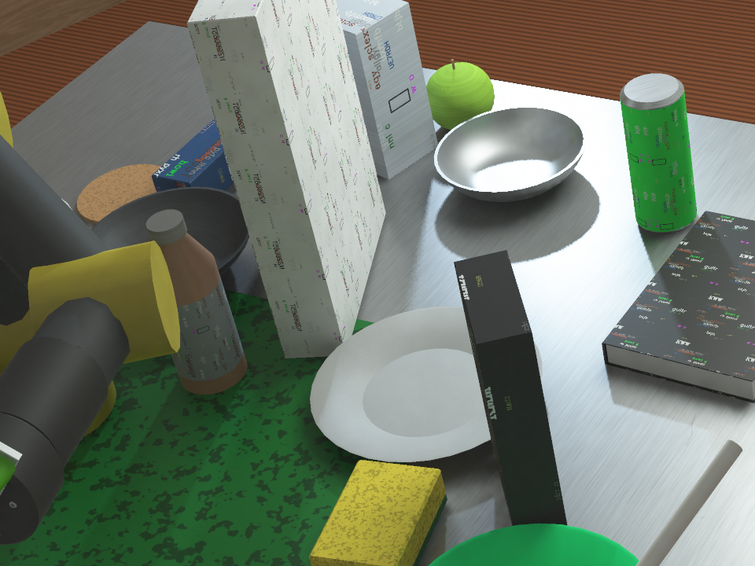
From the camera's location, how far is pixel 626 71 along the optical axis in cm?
343.1

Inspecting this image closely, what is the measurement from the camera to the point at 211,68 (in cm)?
129.7

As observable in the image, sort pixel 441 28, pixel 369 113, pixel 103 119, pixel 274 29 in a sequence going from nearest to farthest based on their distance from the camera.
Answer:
pixel 274 29 → pixel 369 113 → pixel 103 119 → pixel 441 28

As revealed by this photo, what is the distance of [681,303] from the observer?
1391 millimetres

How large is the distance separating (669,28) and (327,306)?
7.430ft

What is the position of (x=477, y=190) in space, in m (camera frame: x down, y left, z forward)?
(-0.082, -0.089, 1.552)

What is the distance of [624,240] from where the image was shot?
4.951 ft

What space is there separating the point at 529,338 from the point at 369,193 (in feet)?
1.46

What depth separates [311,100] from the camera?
139.0 cm

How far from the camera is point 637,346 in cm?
136.0

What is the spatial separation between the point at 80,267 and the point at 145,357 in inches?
2.98

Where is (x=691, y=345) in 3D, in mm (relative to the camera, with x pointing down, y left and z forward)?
(48, -243, 1348)

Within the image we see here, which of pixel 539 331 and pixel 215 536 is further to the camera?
pixel 539 331

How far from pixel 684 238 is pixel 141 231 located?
1.682 feet

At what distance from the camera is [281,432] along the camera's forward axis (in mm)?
1391

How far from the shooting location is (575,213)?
1.56 meters

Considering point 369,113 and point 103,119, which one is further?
point 103,119

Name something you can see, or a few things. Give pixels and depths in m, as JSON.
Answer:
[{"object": "box", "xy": [295, 158], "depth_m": 1.340}, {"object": "bottle", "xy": [199, 310], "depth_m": 1.398}]
